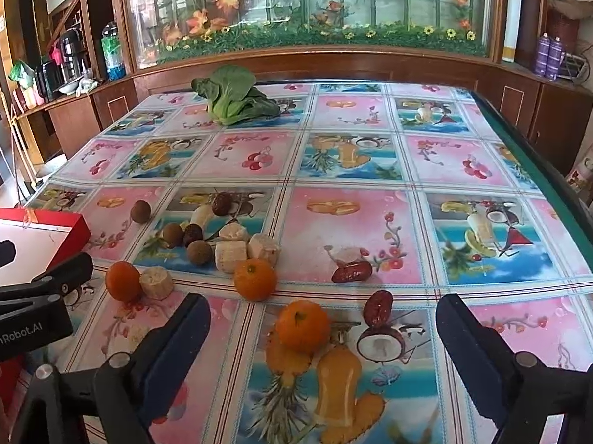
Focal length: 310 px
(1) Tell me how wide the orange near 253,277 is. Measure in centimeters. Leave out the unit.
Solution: 3.1
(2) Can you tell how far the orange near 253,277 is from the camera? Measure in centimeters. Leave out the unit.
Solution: 20.9
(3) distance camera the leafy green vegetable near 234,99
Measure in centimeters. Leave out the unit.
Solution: 45.5
